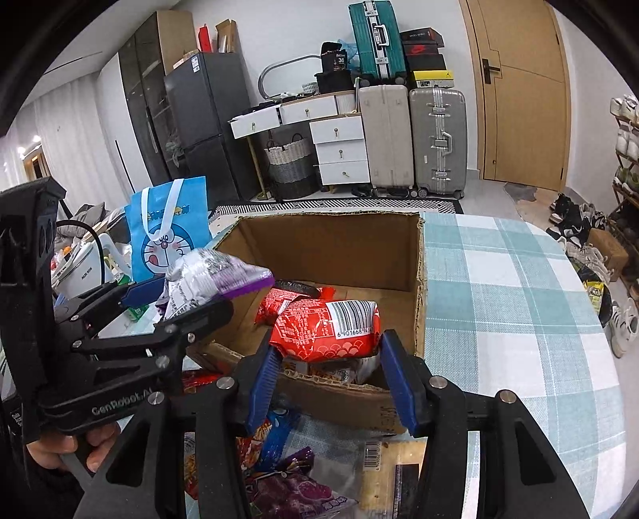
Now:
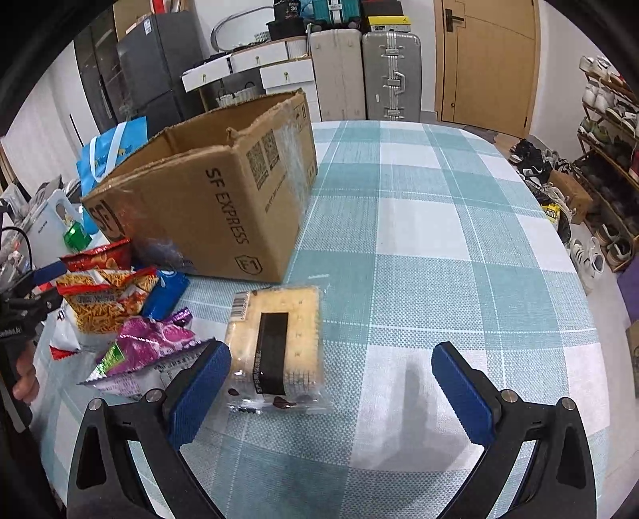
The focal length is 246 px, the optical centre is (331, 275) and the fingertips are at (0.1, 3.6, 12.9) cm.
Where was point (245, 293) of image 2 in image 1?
[376, 445]
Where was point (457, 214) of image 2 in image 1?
[537, 347]
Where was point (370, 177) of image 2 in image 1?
[463, 302]
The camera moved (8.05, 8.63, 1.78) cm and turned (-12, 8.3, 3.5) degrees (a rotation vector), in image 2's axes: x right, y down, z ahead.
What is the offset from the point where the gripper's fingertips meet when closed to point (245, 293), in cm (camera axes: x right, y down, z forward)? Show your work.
Match in image 1: (376, 445)
Lens distortion: too large to triangulate
Depth ≈ 17.3 cm
Right of the camera ≈ -6.3 cm
Down from the camera ≈ 1.3 cm
Offset = (right, down, depth) − fingertips = (-6.3, 1.3, 17.3) − (0.1, 3.6, 12.9) = (-6.4, -2.3, 4.4) cm
Would the fingertips close on that exact spot? no
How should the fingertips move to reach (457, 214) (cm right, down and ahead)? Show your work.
Match in image 1: (537, 347)
Lens distortion: too large to triangulate
Depth ≈ 22.9 cm
Right of the camera ≈ 13.2 cm
Down from the camera ≈ -6.4 cm
Offset = (right, down, depth) − fingertips = (13.2, -6.4, 22.9) − (0.1, 3.6, 12.9) = (13.1, -10.0, 10.0) cm
Would the fingertips close on that exact spot? no
